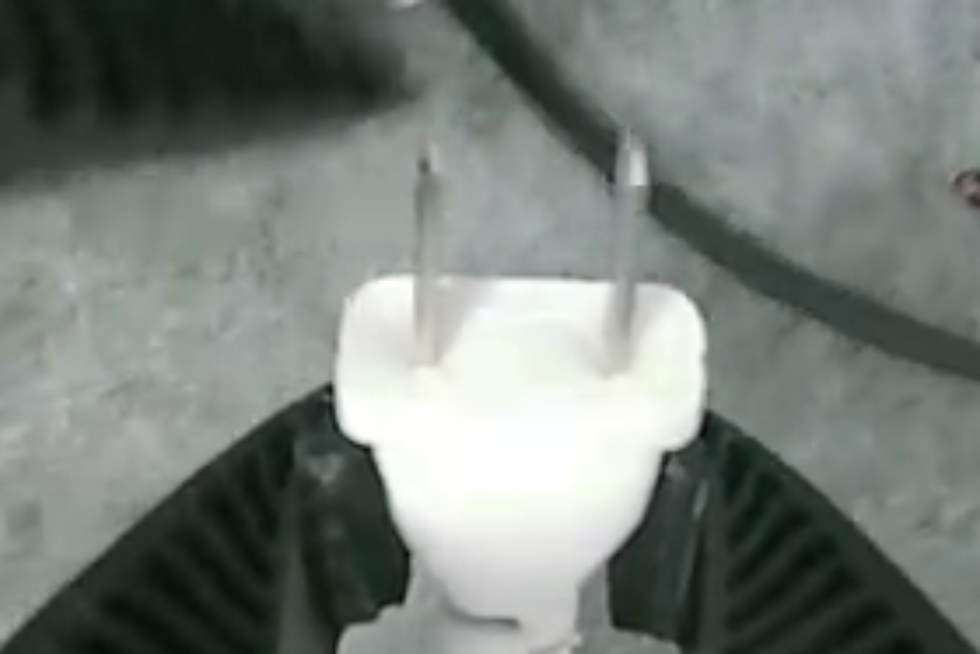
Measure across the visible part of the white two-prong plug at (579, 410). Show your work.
Real size ~ 2.6 cm
Endpoints: (384, 483), (706, 364)
Size in the image = sqrt((706 - 384)**2 + (483 - 364)**2) = 343 px
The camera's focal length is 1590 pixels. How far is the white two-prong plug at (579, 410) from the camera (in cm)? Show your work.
Distance = focal length * real size / size in the image = 1590 * 2.6 / 343 = 12.1 cm
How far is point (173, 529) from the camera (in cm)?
10.8
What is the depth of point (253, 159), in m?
0.176
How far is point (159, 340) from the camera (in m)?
0.177
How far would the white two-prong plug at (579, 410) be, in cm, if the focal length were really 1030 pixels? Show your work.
Distance = focal length * real size / size in the image = 1030 * 2.6 / 343 = 7.8 cm
